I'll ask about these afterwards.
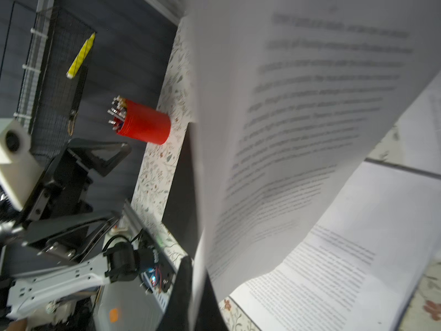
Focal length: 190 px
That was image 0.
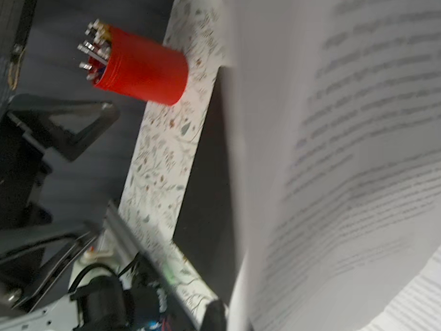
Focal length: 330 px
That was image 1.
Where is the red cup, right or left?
left

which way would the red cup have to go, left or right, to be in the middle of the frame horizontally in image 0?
right

